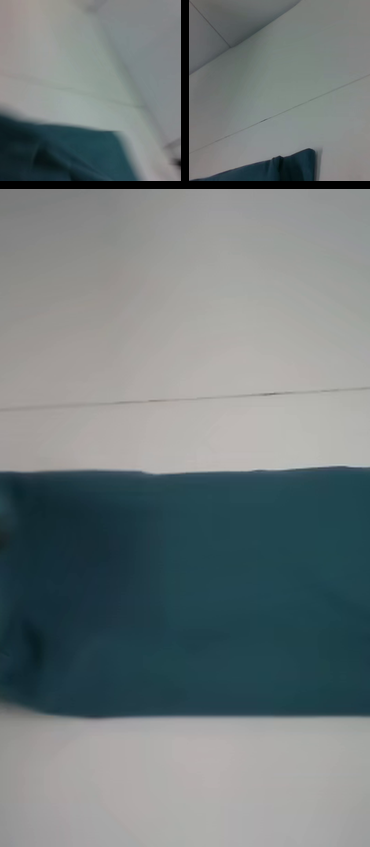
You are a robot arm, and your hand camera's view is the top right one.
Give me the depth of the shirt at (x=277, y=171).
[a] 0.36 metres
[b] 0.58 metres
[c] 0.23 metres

a

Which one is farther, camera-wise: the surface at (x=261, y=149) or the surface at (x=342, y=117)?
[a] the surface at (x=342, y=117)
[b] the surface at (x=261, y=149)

b

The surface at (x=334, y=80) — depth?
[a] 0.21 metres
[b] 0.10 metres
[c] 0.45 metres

c

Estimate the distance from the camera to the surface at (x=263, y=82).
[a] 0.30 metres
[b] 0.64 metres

b

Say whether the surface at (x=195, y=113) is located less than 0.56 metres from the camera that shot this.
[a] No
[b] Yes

a

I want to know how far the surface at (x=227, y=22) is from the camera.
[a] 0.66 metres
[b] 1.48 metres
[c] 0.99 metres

c

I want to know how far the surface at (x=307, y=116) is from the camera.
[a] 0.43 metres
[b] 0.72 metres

a

